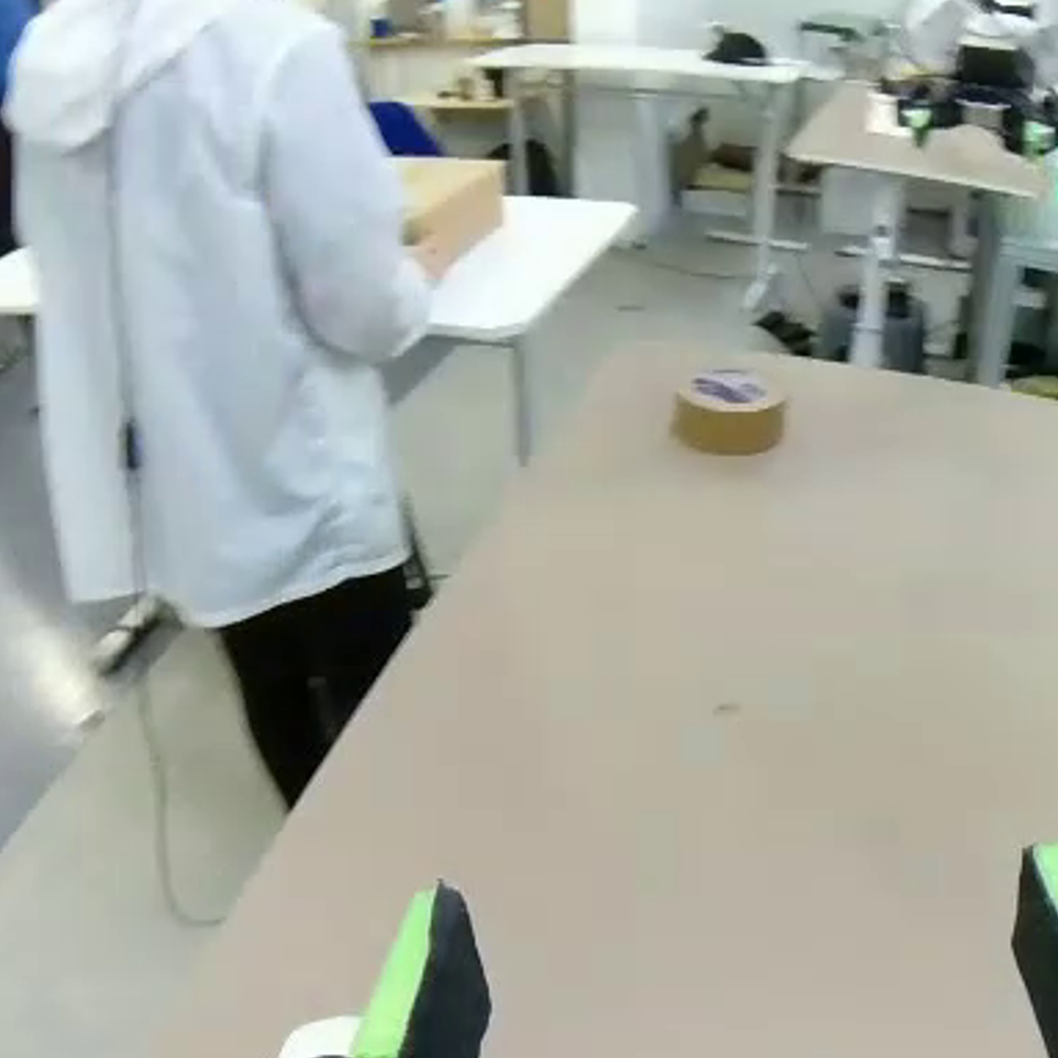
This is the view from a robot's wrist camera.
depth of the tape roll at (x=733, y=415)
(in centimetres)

92.1 centimetres

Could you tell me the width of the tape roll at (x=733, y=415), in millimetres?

102 millimetres

